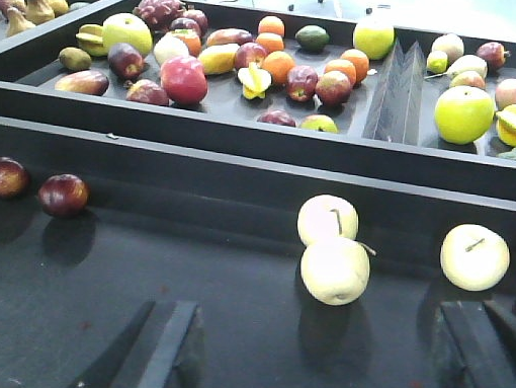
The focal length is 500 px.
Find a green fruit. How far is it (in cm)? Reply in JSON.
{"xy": [312, 37], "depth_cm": 134.9}
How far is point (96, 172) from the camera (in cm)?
79.9
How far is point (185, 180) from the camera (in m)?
0.77
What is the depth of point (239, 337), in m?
0.56
